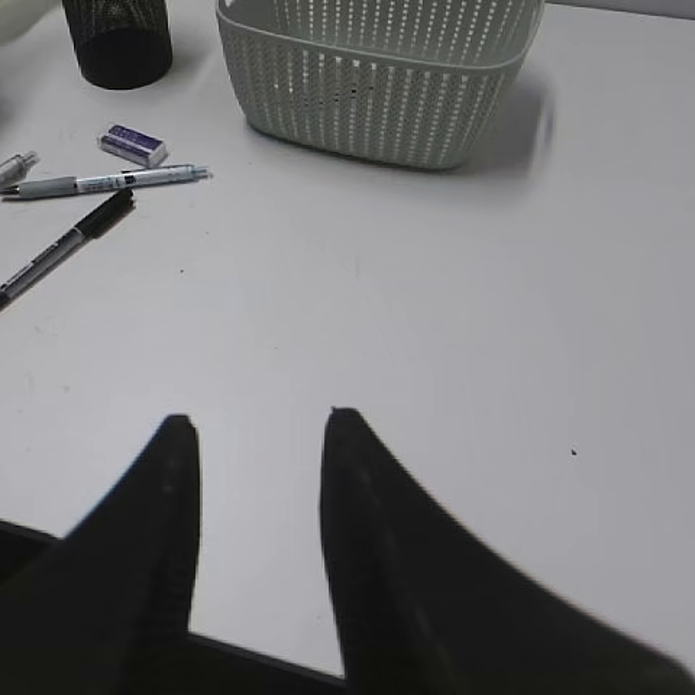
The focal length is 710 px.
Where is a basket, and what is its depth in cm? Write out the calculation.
Location: (384, 80)
Edge pixels: (233, 84), (510, 84)
Apparent span = 510 - 233 = 277 px
Physical span: about 18.3 cm
Depth = focal length * physical span / apparent span = 710 * 18.3 / 277 = 46.9 cm
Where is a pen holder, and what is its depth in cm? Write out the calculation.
Location: (119, 36)
Edge pixels: (74, 44), (170, 44)
Apparent span = 170 - 74 = 96 px
Physical span: about 7.3 cm
Depth = focal length * physical span / apparent span = 710 * 7.3 / 96 = 54.0 cm
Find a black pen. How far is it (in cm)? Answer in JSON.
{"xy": [100, 220], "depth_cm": 46.8}
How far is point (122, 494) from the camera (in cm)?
9.0
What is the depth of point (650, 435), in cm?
36.7
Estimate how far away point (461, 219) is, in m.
0.467
